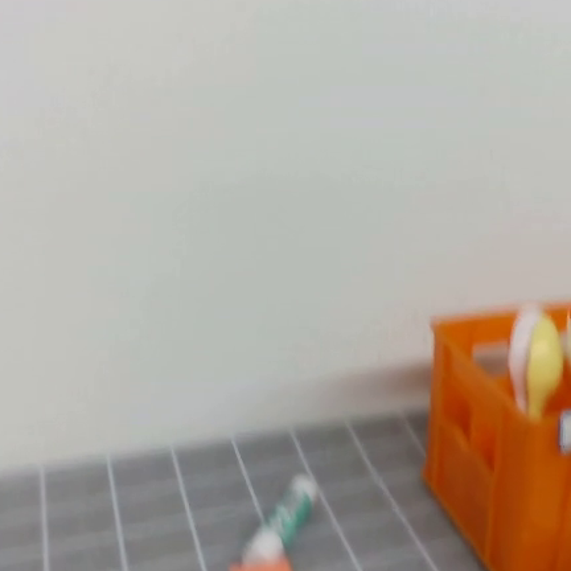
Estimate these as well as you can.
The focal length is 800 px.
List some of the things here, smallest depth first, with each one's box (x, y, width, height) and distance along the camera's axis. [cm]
- yellow plastic spoon: [526, 315, 38, 104]; 53.1 cm
- teal and white tube: [242, 475, 75, 89]; 54.2 cm

